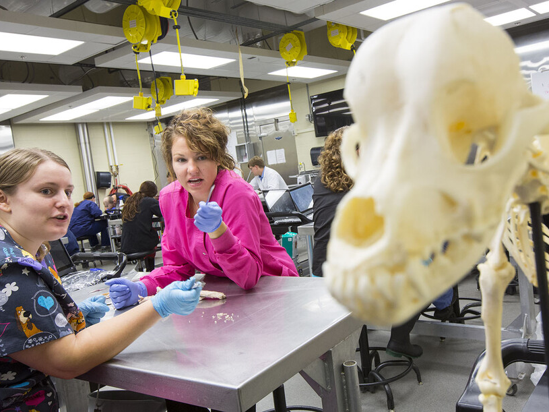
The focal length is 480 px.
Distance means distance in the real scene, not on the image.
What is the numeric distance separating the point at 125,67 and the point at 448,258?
6.71 m

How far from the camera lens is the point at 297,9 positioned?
191 inches

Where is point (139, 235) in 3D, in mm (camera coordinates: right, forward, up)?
(-1397, 5045, -307)

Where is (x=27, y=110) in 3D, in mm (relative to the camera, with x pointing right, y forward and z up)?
(-4233, 8511, 1649)

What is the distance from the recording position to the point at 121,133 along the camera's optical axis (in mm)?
11202

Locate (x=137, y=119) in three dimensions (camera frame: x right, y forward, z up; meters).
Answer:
(-3.08, 10.95, 1.94)

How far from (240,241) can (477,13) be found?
1354 mm

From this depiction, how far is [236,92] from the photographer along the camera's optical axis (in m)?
9.90

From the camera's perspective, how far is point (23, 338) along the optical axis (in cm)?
121

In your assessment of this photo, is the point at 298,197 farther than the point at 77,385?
Yes

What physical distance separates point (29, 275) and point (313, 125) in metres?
8.10

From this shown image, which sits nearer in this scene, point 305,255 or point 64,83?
point 305,255

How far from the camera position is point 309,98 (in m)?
9.05

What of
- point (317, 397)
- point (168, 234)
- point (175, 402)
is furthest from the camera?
point (317, 397)

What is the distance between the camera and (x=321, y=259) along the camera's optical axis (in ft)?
9.81

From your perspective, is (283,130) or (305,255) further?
(283,130)

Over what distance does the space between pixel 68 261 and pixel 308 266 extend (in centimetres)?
245

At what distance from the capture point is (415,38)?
0.52m

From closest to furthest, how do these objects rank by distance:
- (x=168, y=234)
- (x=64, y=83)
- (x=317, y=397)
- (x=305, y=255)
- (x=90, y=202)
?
(x=168, y=234), (x=317, y=397), (x=305, y=255), (x=90, y=202), (x=64, y=83)

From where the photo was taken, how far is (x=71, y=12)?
6.80 metres

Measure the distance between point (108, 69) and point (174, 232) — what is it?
775 centimetres

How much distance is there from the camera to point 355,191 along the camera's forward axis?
20.5 inches

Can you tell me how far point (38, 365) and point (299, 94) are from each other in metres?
8.48
